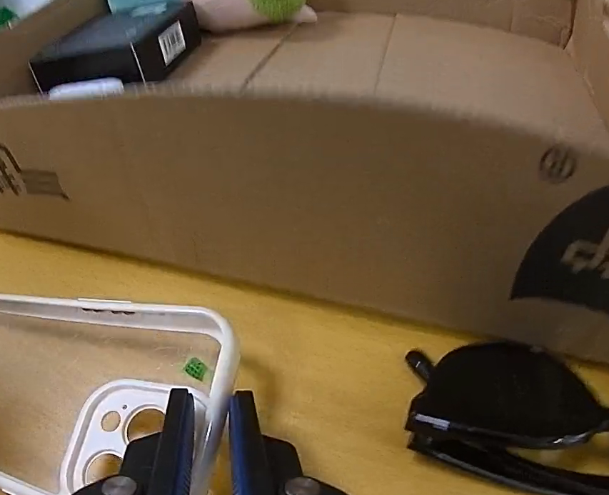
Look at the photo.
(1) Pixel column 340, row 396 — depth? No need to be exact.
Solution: Depth: 14 centimetres.
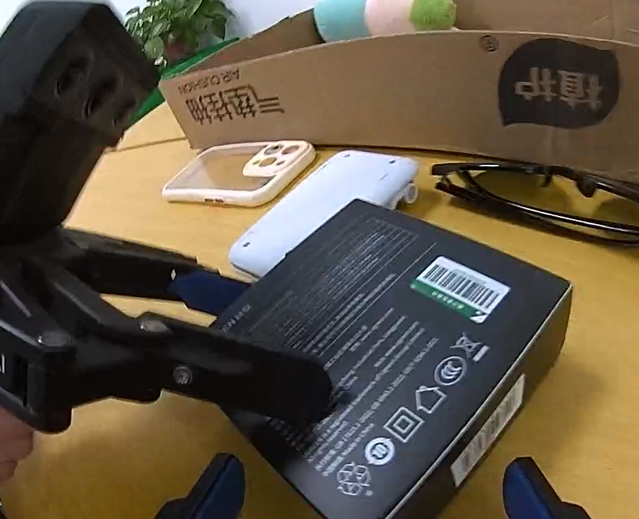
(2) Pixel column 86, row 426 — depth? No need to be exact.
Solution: Depth: 20 centimetres.
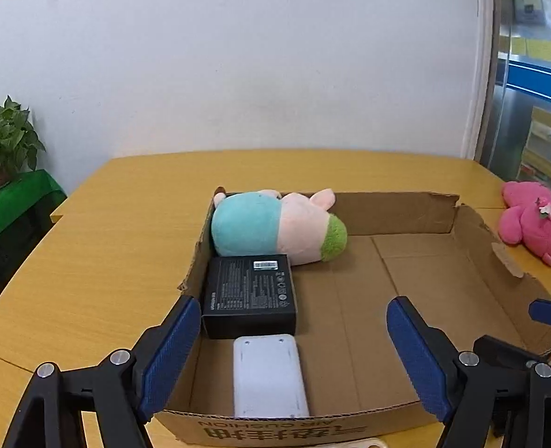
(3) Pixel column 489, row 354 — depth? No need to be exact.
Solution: Depth: 12 centimetres.
